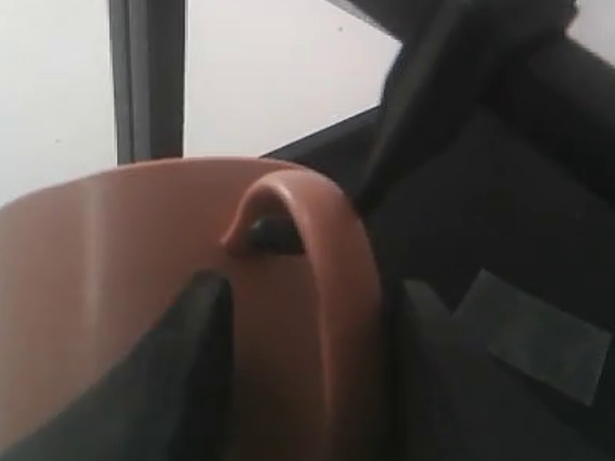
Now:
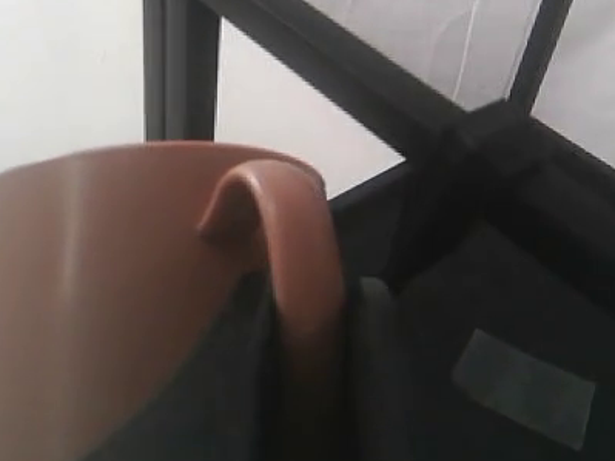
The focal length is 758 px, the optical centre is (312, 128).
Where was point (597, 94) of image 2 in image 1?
[612, 30]
